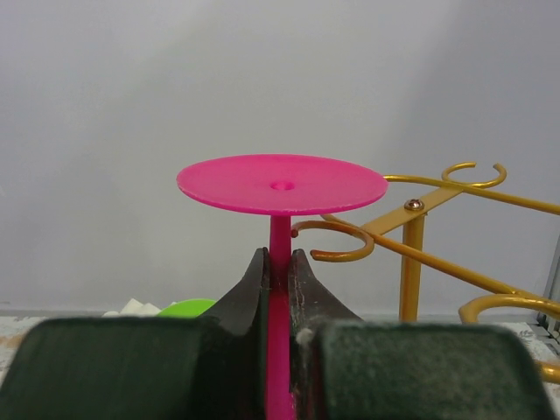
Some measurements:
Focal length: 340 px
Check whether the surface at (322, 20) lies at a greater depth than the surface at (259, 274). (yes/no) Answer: yes
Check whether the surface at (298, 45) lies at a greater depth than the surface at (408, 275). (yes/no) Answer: yes
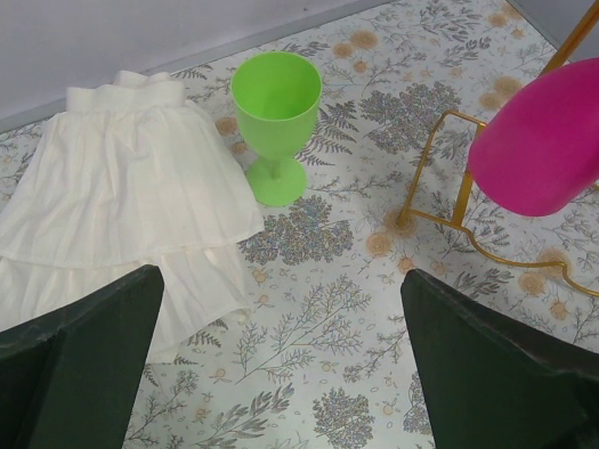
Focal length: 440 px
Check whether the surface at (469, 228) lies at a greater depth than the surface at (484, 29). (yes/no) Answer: no
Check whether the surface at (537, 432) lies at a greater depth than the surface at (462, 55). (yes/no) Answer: no
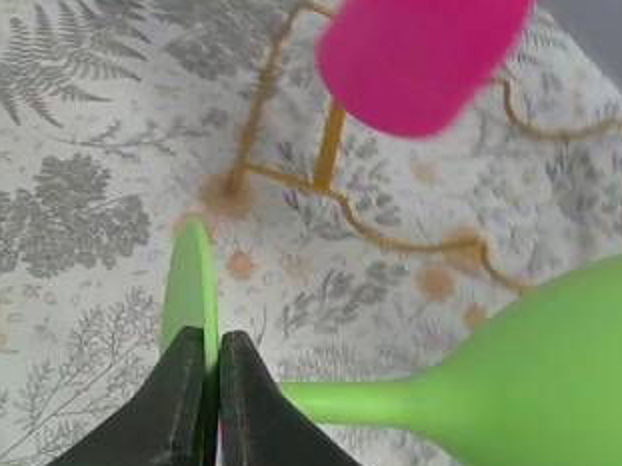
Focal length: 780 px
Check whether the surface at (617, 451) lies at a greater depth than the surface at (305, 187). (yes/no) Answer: no
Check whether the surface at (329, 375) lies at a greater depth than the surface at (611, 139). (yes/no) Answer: no
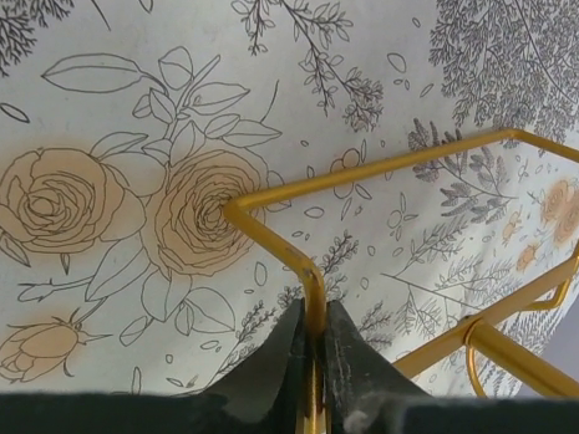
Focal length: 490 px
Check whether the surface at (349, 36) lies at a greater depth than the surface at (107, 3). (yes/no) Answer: yes
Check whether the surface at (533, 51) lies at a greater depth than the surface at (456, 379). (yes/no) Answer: no
